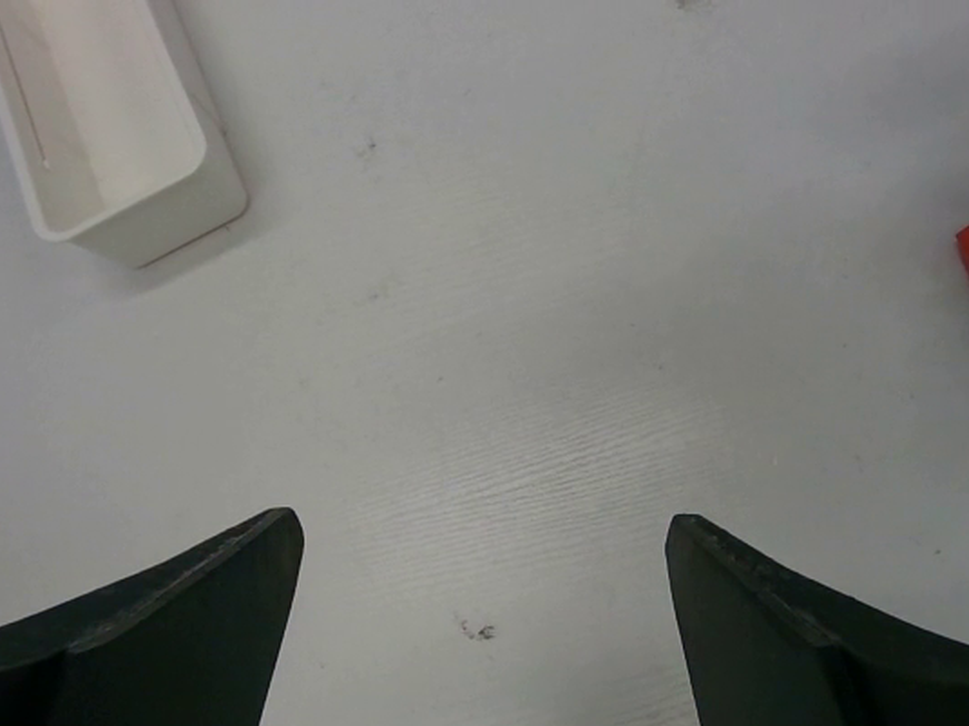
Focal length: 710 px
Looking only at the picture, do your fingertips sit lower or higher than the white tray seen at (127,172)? In the picture, the fingertips appear lower than the white tray seen at (127,172).
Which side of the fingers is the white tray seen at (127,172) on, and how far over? My estimate is 9 in left.
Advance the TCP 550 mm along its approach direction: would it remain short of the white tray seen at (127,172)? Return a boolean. false
